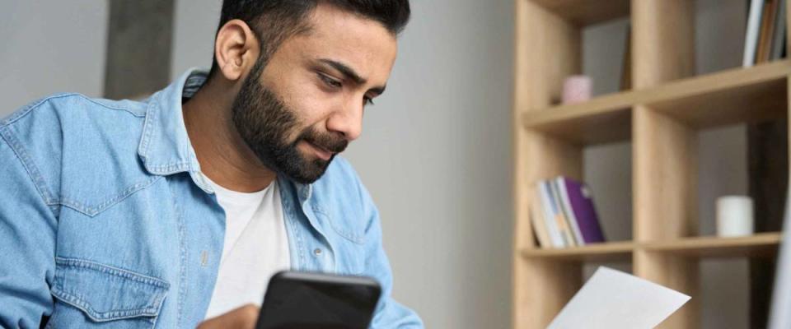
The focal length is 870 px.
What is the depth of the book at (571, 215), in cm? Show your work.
Endpoints: (557, 176), (579, 246)
Real size ≈ 19.8 cm
Size in pixels = √((579 - 557)² + (246 - 176)²) = 73 px
Distance = focal length · real size / size in pixels = 870 · 19.8 / 73 = 236.0 cm
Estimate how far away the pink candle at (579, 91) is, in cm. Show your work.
Endpoints: (562, 89), (592, 89)
Real size ≈ 8.3 cm
Size in pixels = 592 - 562 = 30 px
Distance = focal length · real size / size in pixels = 870 · 8.3 / 30 = 240.7 cm
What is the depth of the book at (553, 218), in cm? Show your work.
Endpoints: (539, 181), (559, 247)
Real size ≈ 18.8 cm
Size in pixels = √((559 - 539)² + (247 - 181)²) = 69 px
Distance = focal length · real size / size in pixels = 870 · 18.8 / 69 = 237.0 cm
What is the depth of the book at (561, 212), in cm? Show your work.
Endpoints: (551, 178), (571, 246)
Real size ≈ 19.1 cm
Size in pixels = √((571 - 551)² + (246 - 178)²) = 71 px
Distance = focal length · real size / size in pixels = 870 · 19.1 / 71 = 234.0 cm
